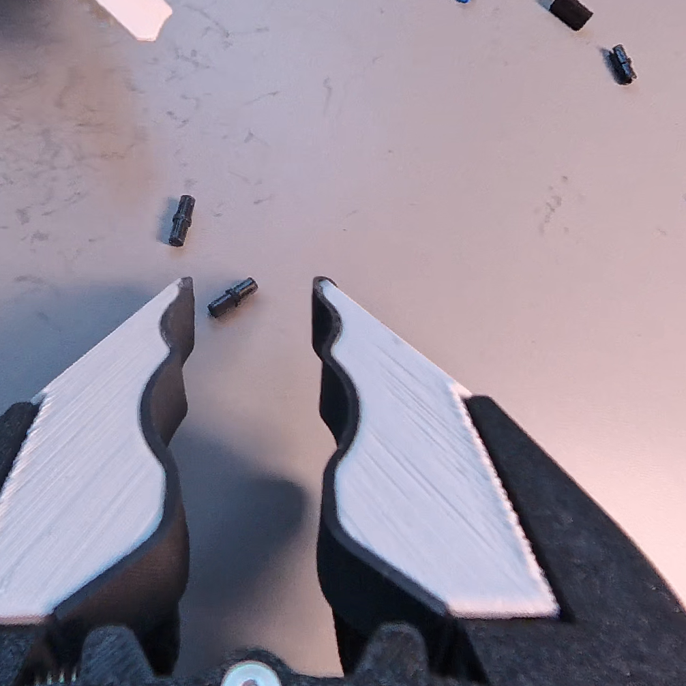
From where this photo was taken, how far away is the spot at pixel (302,590)? 146 millimetres
How far back from the lens is the spot at pixel (543,639)? 65 millimetres
Which has the larger distance to the camera, the spot at pixel (376,622) or the spot at pixel (395,62)? the spot at pixel (395,62)
